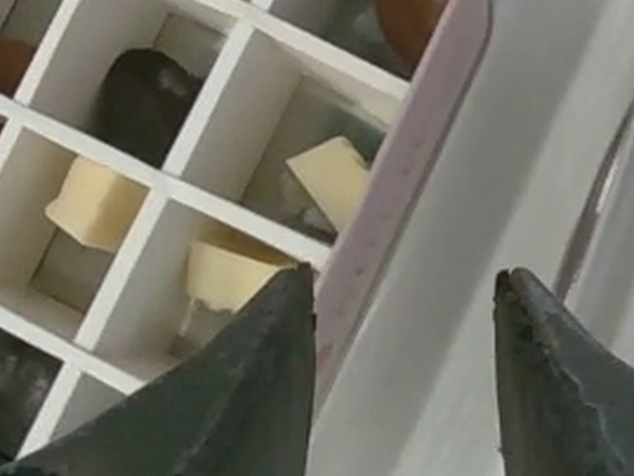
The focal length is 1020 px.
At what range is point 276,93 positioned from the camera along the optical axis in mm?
263

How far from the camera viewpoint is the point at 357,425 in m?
0.28

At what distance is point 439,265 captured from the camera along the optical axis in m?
0.28

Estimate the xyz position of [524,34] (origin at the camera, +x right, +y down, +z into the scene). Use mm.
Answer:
(59, -57, 279)

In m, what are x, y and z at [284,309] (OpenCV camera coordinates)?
(-0.004, 0.008, 0.124)

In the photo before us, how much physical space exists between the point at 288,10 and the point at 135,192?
6.0 centimetres

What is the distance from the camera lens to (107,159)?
0.25 metres

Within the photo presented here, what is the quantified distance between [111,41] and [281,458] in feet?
0.60

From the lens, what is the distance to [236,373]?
0.10 m

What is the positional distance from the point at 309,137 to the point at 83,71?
61mm

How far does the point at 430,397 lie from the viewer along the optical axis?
0.28m

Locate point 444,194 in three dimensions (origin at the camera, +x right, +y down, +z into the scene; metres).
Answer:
(0.036, -0.012, 0.281)

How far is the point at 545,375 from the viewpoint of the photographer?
100 millimetres

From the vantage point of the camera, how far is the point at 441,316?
278 mm

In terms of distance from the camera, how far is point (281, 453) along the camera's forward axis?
109mm
